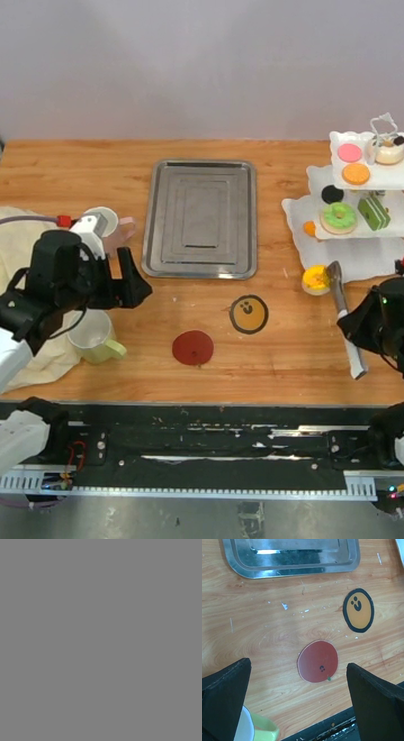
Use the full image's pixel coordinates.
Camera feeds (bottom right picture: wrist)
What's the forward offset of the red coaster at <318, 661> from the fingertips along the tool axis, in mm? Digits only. 111
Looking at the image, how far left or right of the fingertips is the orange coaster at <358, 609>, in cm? right by 12.0
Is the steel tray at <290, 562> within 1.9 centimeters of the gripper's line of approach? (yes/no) No.
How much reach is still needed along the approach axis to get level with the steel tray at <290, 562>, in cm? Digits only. 22.5
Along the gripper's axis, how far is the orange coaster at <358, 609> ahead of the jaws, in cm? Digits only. 21.5
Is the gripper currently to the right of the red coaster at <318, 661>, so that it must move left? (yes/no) No.
